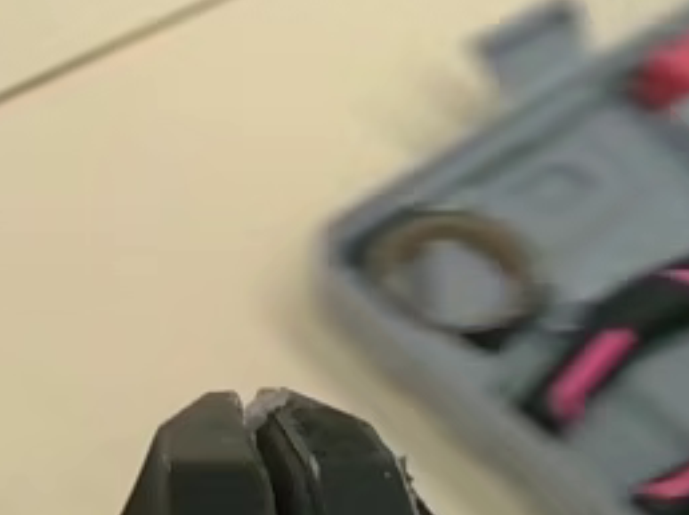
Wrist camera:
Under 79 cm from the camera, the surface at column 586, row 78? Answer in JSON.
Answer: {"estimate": true}
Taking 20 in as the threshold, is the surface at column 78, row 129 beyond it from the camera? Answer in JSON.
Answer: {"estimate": false}
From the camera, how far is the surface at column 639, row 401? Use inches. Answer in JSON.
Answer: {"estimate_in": 10.0}
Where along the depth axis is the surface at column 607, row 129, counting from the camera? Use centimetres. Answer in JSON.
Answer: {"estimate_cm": 32.3}
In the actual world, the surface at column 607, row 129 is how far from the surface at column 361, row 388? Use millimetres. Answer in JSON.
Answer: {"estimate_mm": 118}
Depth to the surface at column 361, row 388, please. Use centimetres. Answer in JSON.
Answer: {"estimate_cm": 25.7}
